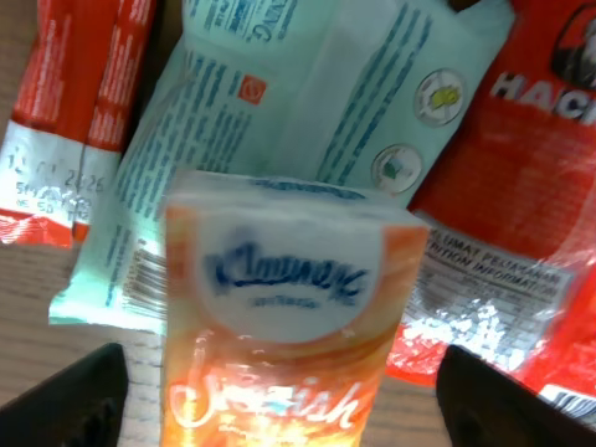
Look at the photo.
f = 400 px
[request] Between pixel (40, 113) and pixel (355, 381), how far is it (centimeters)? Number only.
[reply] 9.9
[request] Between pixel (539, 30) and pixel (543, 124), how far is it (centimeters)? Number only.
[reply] 2.0
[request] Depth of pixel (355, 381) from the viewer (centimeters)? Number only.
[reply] 8.7
